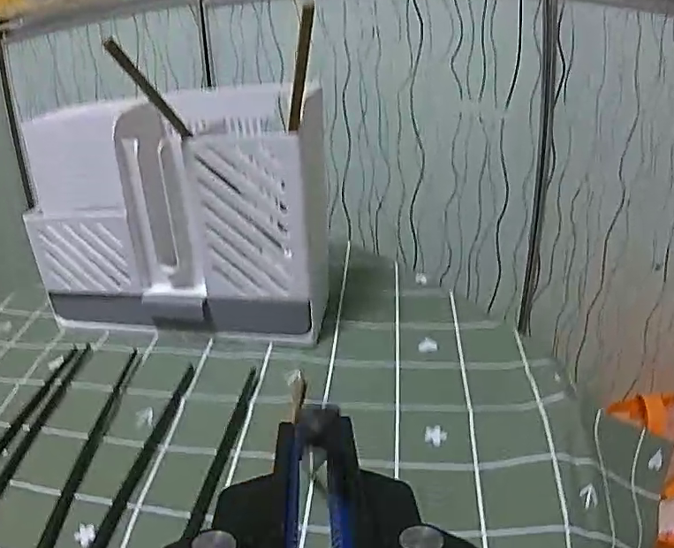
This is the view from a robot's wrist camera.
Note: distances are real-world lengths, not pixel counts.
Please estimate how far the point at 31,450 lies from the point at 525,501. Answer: About 31.6 cm
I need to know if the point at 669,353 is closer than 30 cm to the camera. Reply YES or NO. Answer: NO
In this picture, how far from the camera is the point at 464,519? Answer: About 27.0 cm
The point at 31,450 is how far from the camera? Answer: About 31.0 cm
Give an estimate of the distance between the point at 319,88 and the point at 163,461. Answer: About 28.0 cm
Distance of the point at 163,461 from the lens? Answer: About 30.8 cm
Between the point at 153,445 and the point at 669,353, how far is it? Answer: About 67.7 cm
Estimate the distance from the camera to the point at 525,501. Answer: About 27.4 cm
